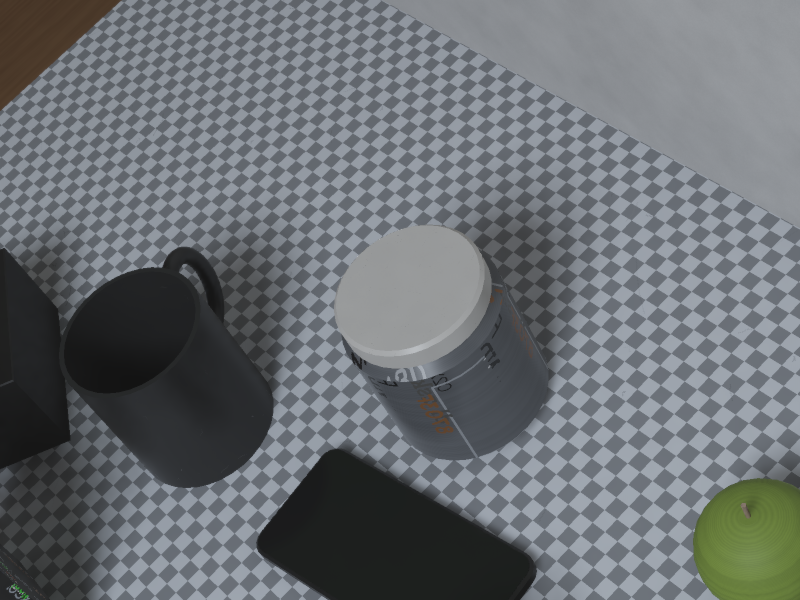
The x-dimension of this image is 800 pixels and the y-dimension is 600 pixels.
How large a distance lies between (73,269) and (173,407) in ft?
0.761

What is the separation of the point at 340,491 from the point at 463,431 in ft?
0.271

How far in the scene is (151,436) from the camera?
1.003 meters

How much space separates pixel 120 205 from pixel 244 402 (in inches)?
9.34

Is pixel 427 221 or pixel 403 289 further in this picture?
pixel 427 221

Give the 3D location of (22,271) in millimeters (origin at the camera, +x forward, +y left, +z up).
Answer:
(1135, 232, 18)

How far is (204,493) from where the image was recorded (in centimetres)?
104.0

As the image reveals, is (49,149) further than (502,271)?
Yes

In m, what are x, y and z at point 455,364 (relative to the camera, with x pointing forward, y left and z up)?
(0.919, -0.028, -0.032)

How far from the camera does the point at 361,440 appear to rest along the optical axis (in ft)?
3.350

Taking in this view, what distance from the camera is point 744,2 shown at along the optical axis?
851 mm

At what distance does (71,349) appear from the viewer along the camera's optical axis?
101.7 centimetres

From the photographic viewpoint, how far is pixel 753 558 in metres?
0.831

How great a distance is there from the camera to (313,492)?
100.2cm

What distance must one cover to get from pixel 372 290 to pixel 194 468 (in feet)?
0.546

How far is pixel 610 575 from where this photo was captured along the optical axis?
3.001 feet

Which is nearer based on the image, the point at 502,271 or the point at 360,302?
the point at 360,302
